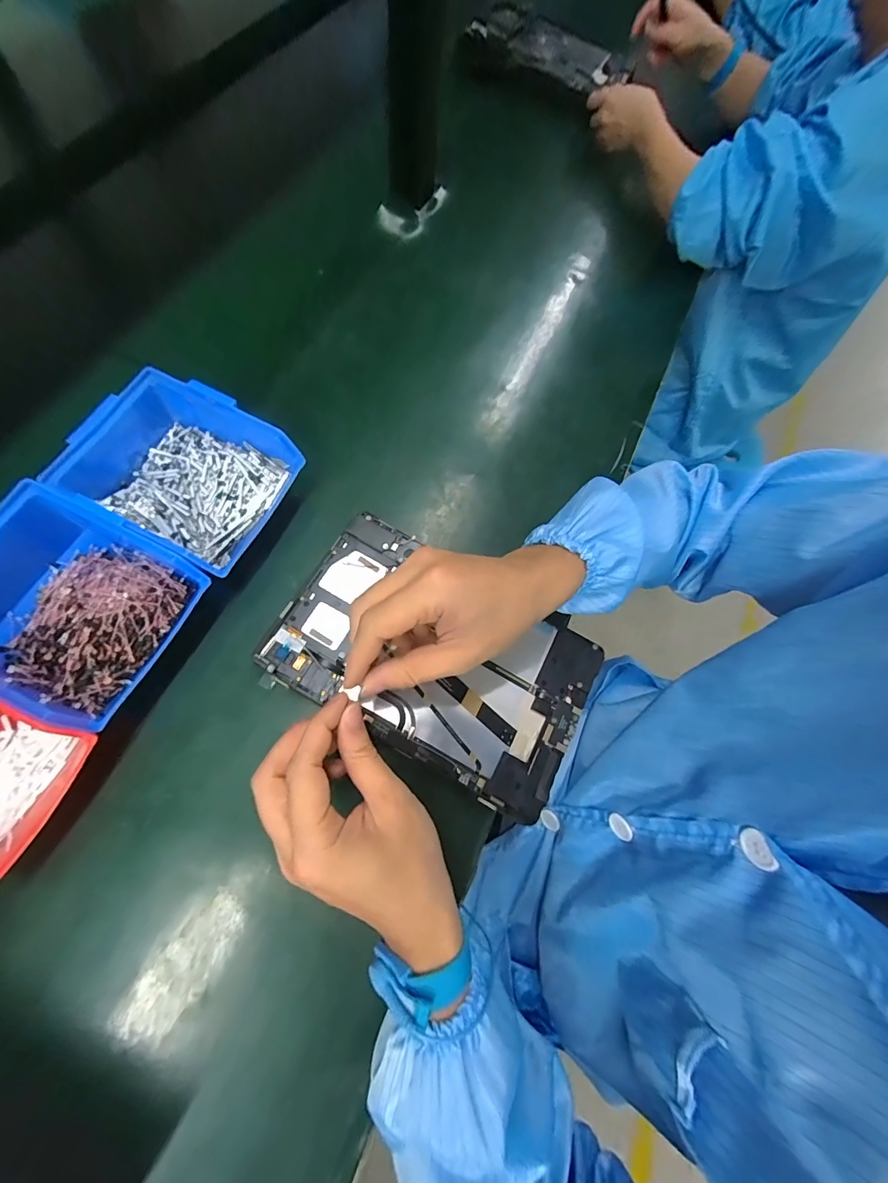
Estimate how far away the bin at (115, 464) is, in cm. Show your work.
Endpoints: (91, 414), (272, 514)
Physical size ≈ 16.3 cm
Size in the image = √((272 − 91)² + (514 − 414)²) = 207 px
Focal length ≈ 420 px
Distance from the camera = focal length × physical size / size in the image = 420 × 16.3 / 207 = 33.1 cm
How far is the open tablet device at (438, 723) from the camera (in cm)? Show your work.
Endpoints: (308, 582), (570, 741)
Physical size ≈ 24.4 cm
Size in the image = √((570 − 308)² + (741 − 582)²) = 306 px
Distance from the camera = focal length × physical size / size in the image = 420 × 24.4 / 306 = 33.5 cm
